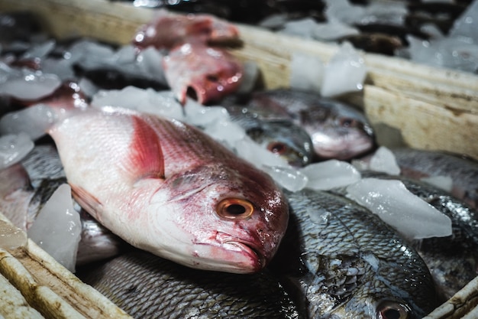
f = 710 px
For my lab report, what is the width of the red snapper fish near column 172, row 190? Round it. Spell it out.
Eleven centimetres
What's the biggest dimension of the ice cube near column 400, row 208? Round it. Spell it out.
Ten centimetres
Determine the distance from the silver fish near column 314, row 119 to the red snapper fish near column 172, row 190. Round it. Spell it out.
Thirty-four centimetres
